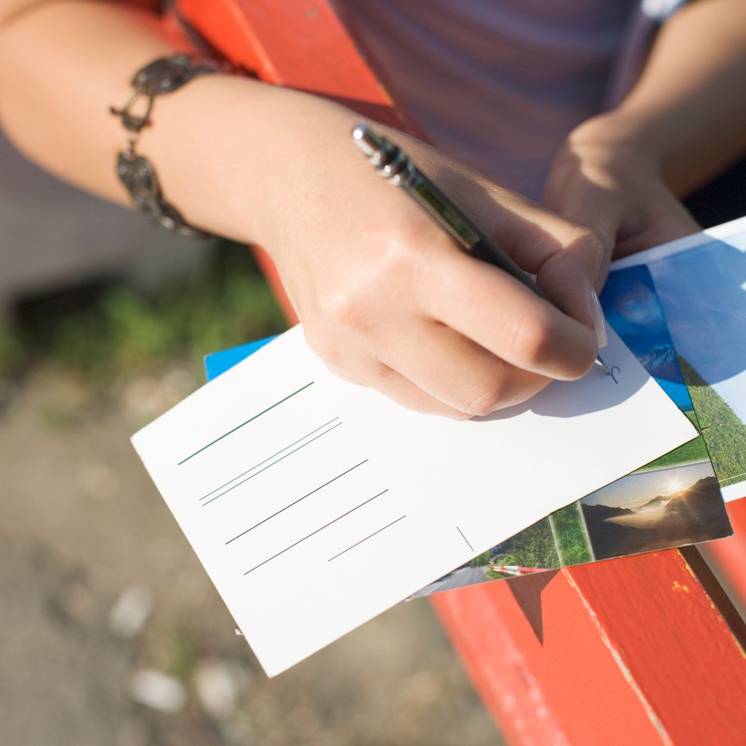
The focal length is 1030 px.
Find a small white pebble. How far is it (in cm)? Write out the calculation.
Position in the image: (157, 691)
Edges: (130, 680), (186, 701)
Apparent span = √((186 − 130)² + (701 − 680)²) = 60 px
Physical span ≈ 2.8 cm
Depth = focal length × physical span ÷ apparent span = 1030 × 2.8 ÷ 60 = 48.1 cm
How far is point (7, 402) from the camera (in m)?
0.58
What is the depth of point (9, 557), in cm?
52.5
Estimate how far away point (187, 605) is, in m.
0.51
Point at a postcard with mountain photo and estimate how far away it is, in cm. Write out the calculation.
Position in the image: (634, 496)
Edges: (576, 563), (654, 286)
Apparent span = √((654 − 576)² + (563 − 286)²) = 288 px
Physical span ≈ 7.5 cm
Depth = focal length × physical span ÷ apparent span = 1030 × 7.5 ÷ 288 = 26.8 cm
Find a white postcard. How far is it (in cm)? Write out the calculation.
Position in the image: (374, 483)
Edges: (177, 519), (692, 429)
Apparent span = √((692 − 177)² + (519 − 429)²) = 523 px
Physical span ≈ 14.1 cm
Depth = focal length × physical span ÷ apparent span = 1030 × 14.1 ÷ 523 = 27.8 cm
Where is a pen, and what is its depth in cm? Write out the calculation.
Position in the image: (439, 205)
Edges: (354, 127), (607, 369)
Apparent span = √((607 − 354)² + (369 − 127)²) = 350 px
Physical span ≈ 8.1 cm
Depth = focal length × physical span ÷ apparent span = 1030 × 8.1 ÷ 350 = 23.8 cm
